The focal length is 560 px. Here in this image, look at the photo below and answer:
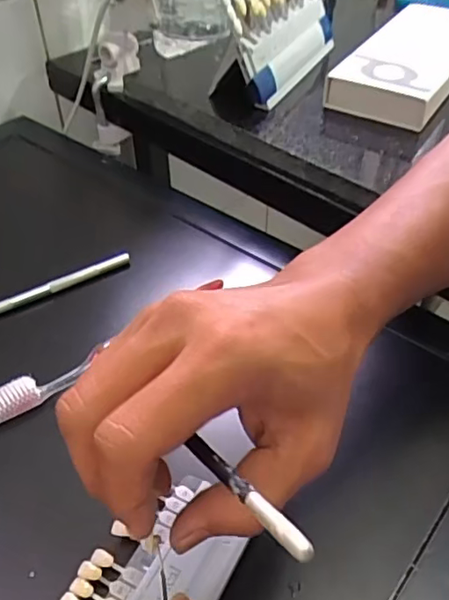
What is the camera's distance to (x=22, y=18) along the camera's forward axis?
0.59 m

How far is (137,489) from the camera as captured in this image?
189mm

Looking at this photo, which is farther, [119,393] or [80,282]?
[80,282]

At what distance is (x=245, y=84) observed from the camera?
1.601ft

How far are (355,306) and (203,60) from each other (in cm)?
46.3

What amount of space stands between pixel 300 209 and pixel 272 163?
4.4cm

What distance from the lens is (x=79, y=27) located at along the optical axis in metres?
0.70

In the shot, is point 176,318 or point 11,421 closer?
point 176,318

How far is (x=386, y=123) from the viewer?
0.49 metres

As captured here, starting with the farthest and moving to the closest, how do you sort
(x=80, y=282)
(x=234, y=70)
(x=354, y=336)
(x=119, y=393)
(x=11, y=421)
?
(x=234, y=70) > (x=80, y=282) > (x=11, y=421) > (x=354, y=336) > (x=119, y=393)

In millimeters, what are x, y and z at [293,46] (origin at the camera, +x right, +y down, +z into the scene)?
(65, -235, 539)

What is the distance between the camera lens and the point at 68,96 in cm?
63.7

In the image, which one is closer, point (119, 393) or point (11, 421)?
point (119, 393)

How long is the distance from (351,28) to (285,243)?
18.41 inches

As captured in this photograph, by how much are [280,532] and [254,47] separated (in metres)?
0.44

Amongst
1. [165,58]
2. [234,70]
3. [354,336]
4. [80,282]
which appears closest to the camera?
[354,336]

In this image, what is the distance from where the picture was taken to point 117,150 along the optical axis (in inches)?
23.73

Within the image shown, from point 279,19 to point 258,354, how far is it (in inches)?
16.63

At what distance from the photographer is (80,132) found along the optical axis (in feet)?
2.04

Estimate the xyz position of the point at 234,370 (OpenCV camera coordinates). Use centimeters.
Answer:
(0.4, 2.5, 19.4)

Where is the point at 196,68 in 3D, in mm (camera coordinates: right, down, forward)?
(-30, -252, 634)

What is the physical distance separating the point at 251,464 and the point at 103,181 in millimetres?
414

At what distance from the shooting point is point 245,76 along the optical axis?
0.48 meters
